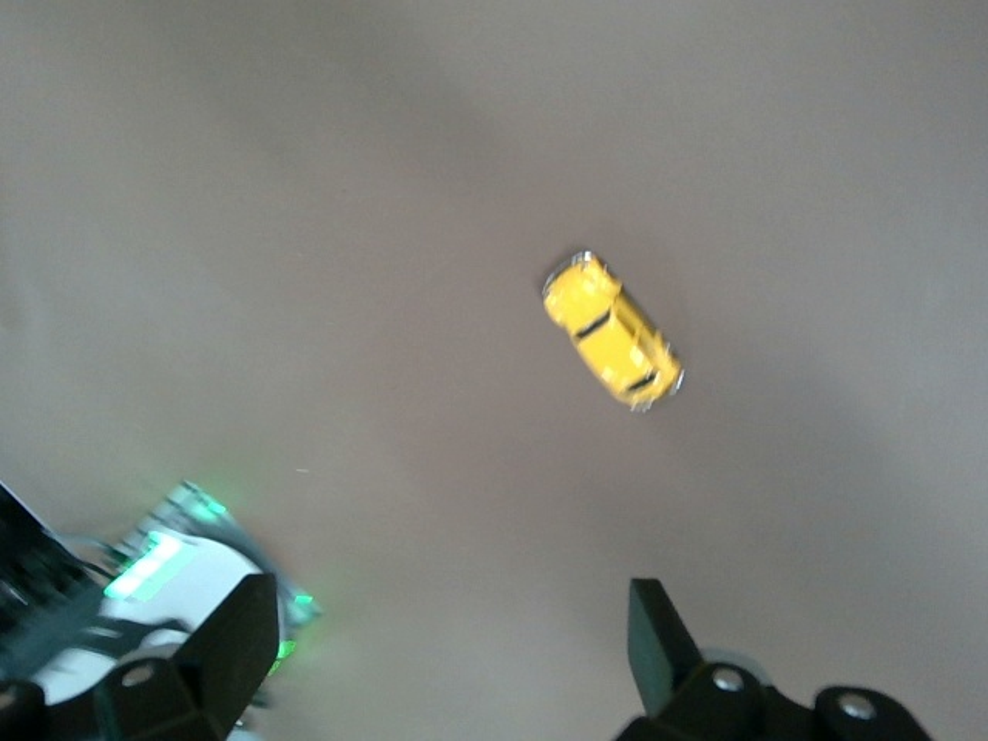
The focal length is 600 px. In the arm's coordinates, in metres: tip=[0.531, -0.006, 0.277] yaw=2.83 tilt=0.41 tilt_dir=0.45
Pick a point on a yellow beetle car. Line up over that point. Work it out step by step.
Yellow beetle car: pixel (615, 338)
Where the gripper would land: (592, 322)
Error right in the image ≈ 0.015 m
Error up in the image ≈ -0.009 m
Image right, in the arm's axes = (cos(yaw), sin(yaw)) = (cos(2.83), sin(2.83)) = (-0.952, 0.307)
Image up, in the arm's axes = (-sin(yaw), cos(yaw)) = (-0.307, -0.952)
Move = error right × image right + error up × image up = 0.015 × (-0.952, 0.307) + (-0.009) × (-0.307, -0.952) = (-0.012, 0.013) m
Target = tip + move = (0.531, -0.006) + (-0.012, 0.013) = (0.519, 0.007) m
Length of the move = √((-0.012)² + 0.013²) = 0.018 m
Lined up before the move (within 0.02 m)? 0.018 < 0.02, so yes
